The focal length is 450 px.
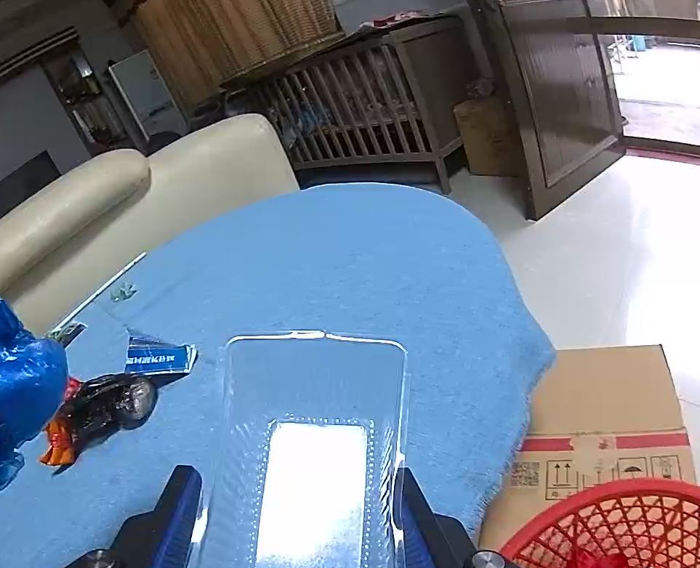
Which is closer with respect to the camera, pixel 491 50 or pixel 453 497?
pixel 453 497

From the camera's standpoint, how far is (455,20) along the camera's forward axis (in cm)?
209.1

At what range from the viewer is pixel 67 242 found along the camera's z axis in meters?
0.82

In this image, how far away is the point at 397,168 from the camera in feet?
7.78

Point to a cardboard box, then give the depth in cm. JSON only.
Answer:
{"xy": [608, 412], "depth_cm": 43.2}

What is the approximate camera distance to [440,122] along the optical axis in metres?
2.10

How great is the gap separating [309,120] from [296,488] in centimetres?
262.4

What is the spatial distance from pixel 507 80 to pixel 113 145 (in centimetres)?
438.0

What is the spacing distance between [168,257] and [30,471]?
1.699ft

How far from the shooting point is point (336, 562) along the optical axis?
4.36 inches

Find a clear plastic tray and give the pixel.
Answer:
[317,471]

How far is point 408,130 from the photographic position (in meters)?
2.14

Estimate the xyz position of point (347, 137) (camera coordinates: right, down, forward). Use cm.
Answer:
(0.2, -82.8, 243.3)

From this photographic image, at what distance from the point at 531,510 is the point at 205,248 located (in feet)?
2.20

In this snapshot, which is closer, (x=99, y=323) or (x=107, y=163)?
(x=99, y=323)

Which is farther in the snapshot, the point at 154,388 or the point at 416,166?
the point at 416,166

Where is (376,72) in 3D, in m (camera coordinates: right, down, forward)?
(0.158, -1.037, 2.009)

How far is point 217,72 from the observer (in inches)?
143.82

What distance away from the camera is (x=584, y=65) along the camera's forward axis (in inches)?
66.02
